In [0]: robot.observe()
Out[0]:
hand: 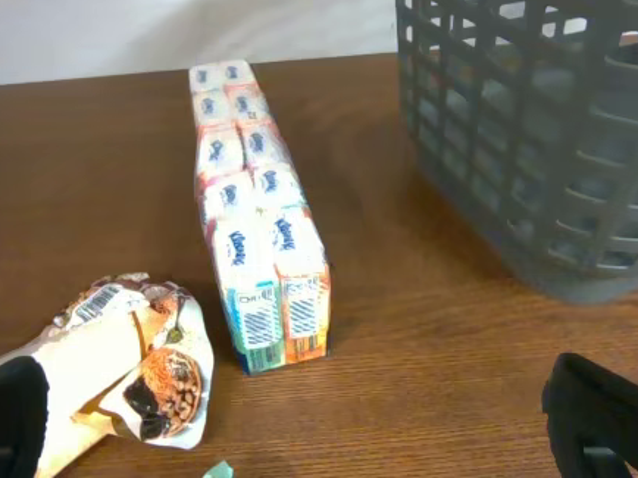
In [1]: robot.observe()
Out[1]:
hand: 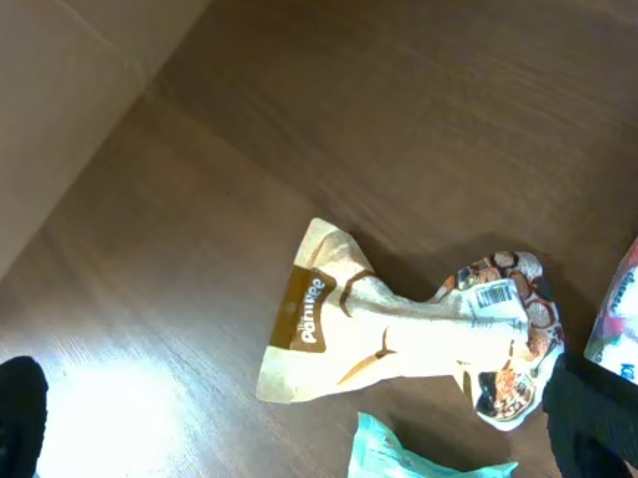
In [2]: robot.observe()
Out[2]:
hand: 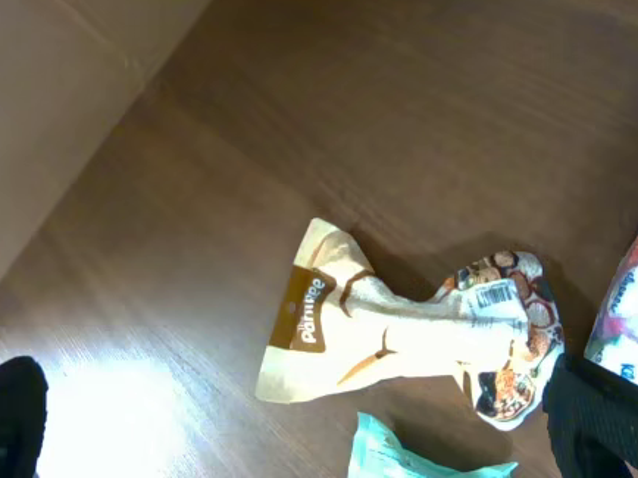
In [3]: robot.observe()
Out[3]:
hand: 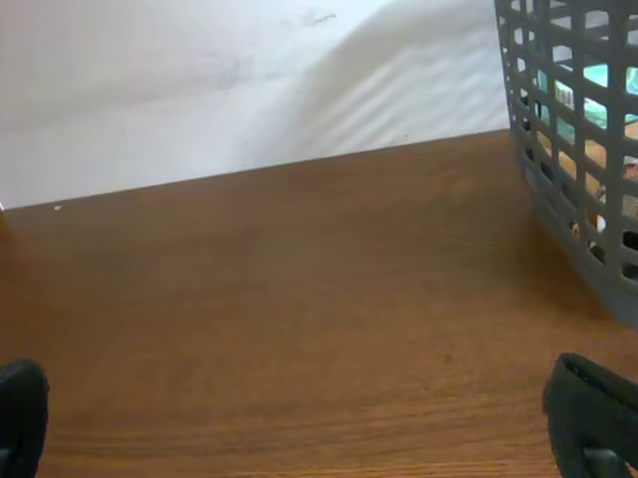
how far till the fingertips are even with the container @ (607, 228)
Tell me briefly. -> 17.6 cm forward.
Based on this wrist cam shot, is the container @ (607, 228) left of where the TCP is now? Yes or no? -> No.
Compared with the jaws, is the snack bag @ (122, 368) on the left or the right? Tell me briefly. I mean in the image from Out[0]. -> Looks like left.
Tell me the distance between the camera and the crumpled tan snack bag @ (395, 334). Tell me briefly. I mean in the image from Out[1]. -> Looks like 35.4 cm.
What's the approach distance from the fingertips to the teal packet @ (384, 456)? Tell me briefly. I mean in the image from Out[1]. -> 15.5 cm.
